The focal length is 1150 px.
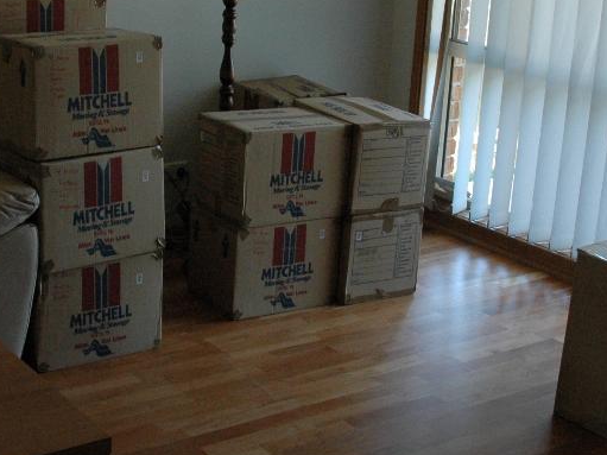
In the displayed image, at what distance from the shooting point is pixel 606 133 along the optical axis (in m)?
4.01

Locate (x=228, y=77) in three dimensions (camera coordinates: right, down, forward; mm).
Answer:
(-265, -529, 4049)

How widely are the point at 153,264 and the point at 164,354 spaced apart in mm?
271

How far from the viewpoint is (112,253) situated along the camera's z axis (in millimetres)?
3291

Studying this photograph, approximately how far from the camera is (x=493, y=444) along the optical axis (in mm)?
3019

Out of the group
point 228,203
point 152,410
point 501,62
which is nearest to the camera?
point 152,410

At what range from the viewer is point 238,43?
433cm

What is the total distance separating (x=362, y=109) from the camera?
12.9 ft

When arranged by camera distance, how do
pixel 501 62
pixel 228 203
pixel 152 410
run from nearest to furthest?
pixel 152 410 → pixel 228 203 → pixel 501 62

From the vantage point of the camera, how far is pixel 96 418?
300cm

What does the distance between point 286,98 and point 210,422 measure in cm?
144

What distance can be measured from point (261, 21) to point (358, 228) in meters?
1.01

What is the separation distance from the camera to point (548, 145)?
4.20m

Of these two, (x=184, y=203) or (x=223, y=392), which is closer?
(x=223, y=392)

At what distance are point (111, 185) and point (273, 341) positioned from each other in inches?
28.7

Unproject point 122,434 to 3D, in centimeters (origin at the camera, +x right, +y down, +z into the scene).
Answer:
(-46, 52, 292)

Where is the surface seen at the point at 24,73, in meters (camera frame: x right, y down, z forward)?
(-0.75, -0.41, 3.05)

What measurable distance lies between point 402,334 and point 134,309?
87cm

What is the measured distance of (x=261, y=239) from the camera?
12.0 feet

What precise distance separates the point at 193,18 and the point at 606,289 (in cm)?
188

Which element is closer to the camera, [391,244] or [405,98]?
[391,244]

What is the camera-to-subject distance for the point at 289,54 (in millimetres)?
4494
